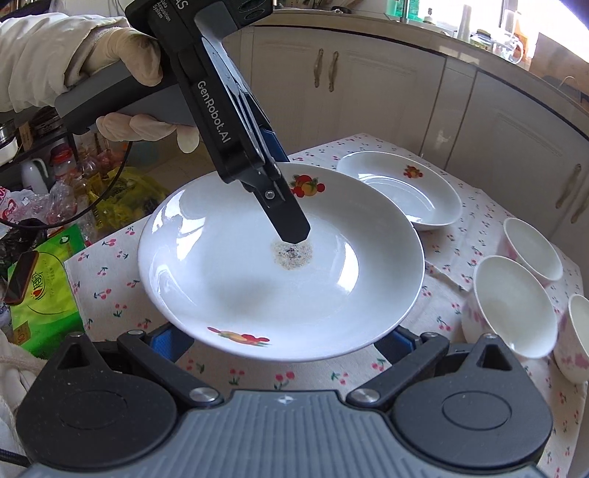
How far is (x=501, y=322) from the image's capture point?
0.215 metres

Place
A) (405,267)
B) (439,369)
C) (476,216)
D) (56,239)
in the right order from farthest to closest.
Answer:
(56,239) → (476,216) → (405,267) → (439,369)

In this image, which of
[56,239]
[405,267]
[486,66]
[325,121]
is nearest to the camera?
[405,267]

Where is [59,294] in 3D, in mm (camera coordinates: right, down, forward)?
(-489, 92, 436)

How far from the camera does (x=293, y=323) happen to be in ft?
0.471

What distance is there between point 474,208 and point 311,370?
1.238 ft

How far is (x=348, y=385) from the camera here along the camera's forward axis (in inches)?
6.97

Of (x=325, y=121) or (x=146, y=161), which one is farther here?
(x=146, y=161)

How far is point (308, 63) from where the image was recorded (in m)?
0.777

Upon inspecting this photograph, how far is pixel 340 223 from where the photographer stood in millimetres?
202

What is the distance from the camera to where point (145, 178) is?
41.45 inches

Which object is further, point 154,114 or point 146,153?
point 146,153

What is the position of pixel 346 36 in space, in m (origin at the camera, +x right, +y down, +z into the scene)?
(0.186, -0.656, 0.629)

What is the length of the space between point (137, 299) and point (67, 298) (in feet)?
1.295

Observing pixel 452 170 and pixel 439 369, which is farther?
pixel 452 170

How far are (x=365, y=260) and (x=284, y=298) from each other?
0.195ft

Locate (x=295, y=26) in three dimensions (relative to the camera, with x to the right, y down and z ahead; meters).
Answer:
(0.032, -0.782, 0.713)

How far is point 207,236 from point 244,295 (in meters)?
0.050

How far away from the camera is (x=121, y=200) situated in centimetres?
100.3

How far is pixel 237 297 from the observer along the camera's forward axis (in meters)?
0.155

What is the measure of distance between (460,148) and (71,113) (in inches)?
31.71

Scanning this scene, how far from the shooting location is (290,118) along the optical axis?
3.178 feet

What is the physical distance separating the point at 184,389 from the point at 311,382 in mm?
141
